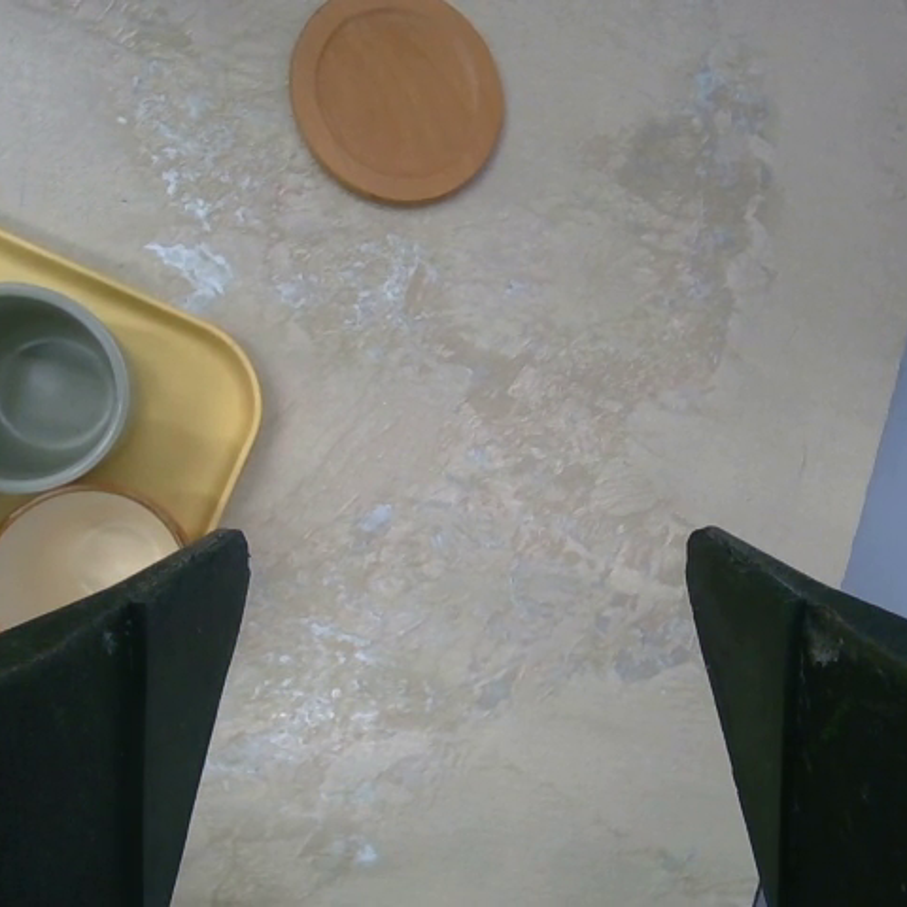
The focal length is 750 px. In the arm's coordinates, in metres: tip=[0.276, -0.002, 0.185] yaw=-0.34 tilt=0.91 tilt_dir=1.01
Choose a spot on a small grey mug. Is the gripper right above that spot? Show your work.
Small grey mug: pixel (8, 386)
Spot straight below the gripper: (360, 494)
Offset right in the image ≈ -0.131 m
Offset up in the image ≈ 0.042 m
Image right, in the arm's axes = (cos(yaw), sin(yaw)) = (cos(-0.34), sin(-0.34)) = (0.943, -0.333)
Image up, in the arm's axes = (-sin(yaw), cos(yaw)) = (0.333, 0.943)
Move = offset right × image right + offset up × image up = -0.131 × (0.943, -0.333) + 0.042 × (0.333, 0.943) = (-0.110, 0.083) m
New position = tip + move = (0.276, -0.002) + (-0.110, 0.083) = (0.166, 0.081) m
Length of the move = √((-0.110)² + 0.083²) = 0.138 m
Lined up (within 0.02 m)? 0.138 ≥ 0.02, so no
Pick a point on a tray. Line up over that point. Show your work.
Tray: pixel (197, 414)
Spot straight below the gripper: (360, 494)
Offset right in the image ≈ -0.066 m
Offset up in the image ≈ 0.033 m
Image right, in the arm's axes = (cos(yaw), sin(yaw)) = (cos(-0.34), sin(-0.34)) = (0.943, -0.333)
Image up, in the arm's axes = (-sin(yaw), cos(yaw)) = (0.333, 0.943)
Move = offset right × image right + offset up × image up = -0.066 × (0.943, -0.333) + 0.033 × (0.333, 0.943) = (-0.051, 0.053) m
New position = tip + move = (0.276, -0.002) + (-0.051, 0.053) = (0.225, 0.051) m
Length of the move = √((-0.051)² + 0.053²) = 0.074 m
Already lined up (within 0.02 m)? 0.074 ≥ 0.02, so no
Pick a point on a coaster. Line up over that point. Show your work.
Coaster: pixel (397, 102)
Spot straight below the gripper: (360, 494)
Offset right in the image ≈ 0.014 m
Offset up in the image ≈ 0.164 m
Image right, in the arm's axes = (cos(yaw), sin(yaw)) = (cos(-0.34), sin(-0.34)) = (0.943, -0.333)
Image up, in the arm's axes = (-sin(yaw), cos(yaw)) = (0.333, 0.943)
Move = offset right × image right + offset up × image up = 0.014 × (0.943, -0.333) + 0.164 × (0.333, 0.943) = (0.068, 0.150) m
New position = tip + move = (0.276, -0.002) + (0.068, 0.150) = (0.344, 0.148) m
Length of the move = √(0.068² + 0.150²) = 0.165 m
Already lined up (within 0.02 m)? 0.165 ≥ 0.02, so no
